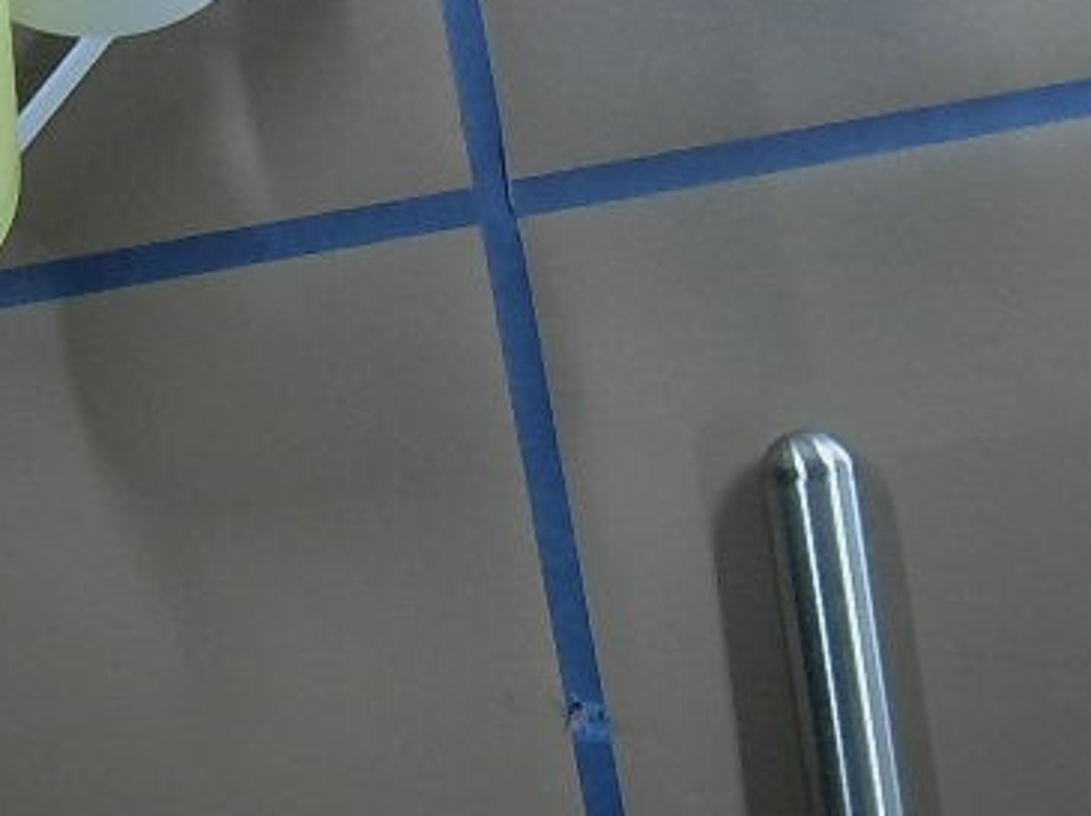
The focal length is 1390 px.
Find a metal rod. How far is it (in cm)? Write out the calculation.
Location: (811, 467)
Endpoints: (823, 787), (897, 775)
Size in pixels = √((897 − 823)² + (787 − 775)²) = 75 px
True size ≈ 1.8 cm
Distance = focal length × true size / size in pixels = 1390 × 1.8 / 75 = 33.4 cm
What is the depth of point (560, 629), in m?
0.35
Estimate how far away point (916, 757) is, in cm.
35.7
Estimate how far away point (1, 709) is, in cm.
35.0
